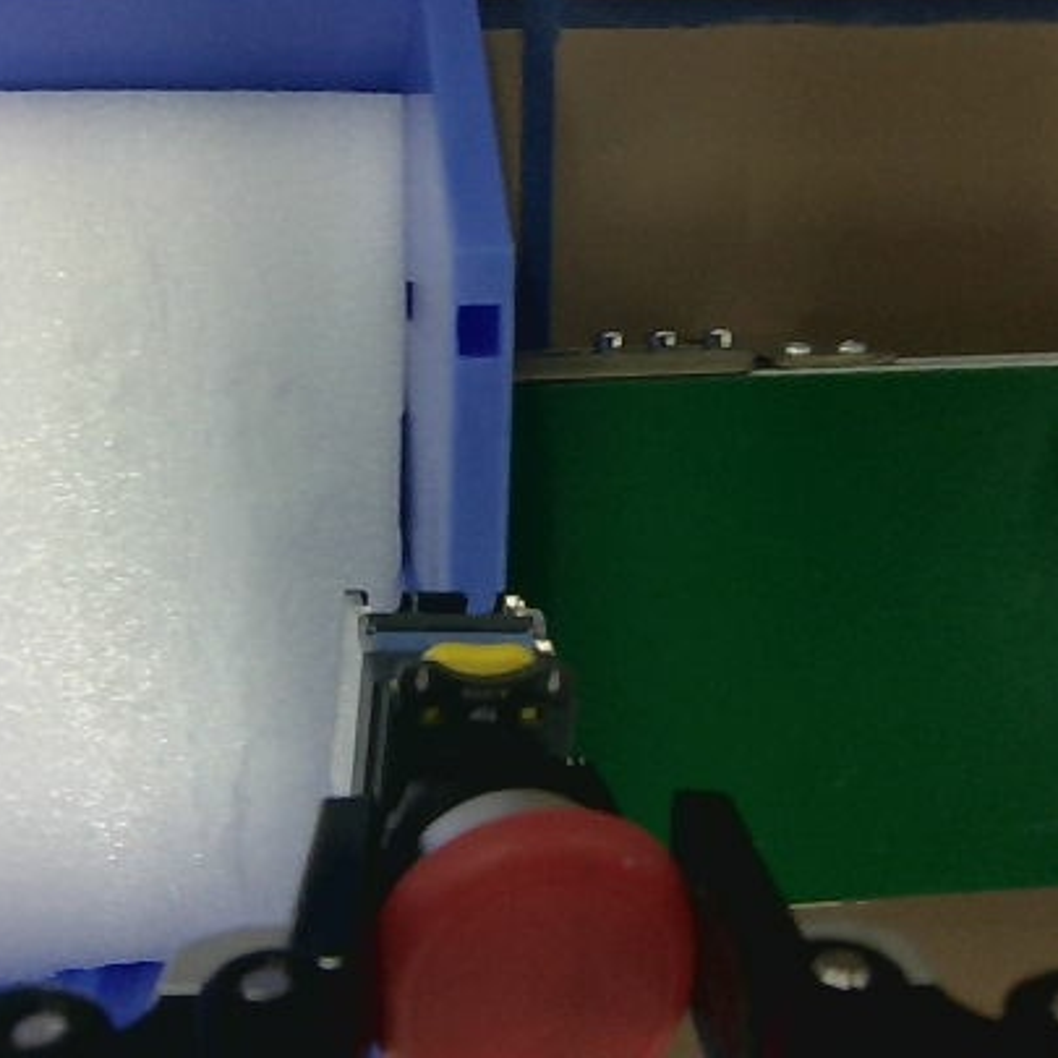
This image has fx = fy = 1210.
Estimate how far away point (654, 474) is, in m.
0.311
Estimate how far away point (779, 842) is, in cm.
14.1
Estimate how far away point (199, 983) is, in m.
0.112
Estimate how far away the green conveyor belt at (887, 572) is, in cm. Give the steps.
True span ~ 14.5 cm
Edge pixels: (881, 373), (897, 893)
Span in the image = sqrt((897 - 881)**2 + (893 - 373)**2) = 520 px
Distance from the camera = focal length * true span / span in the image = 1210 * 14.5 / 520 = 33.7 cm
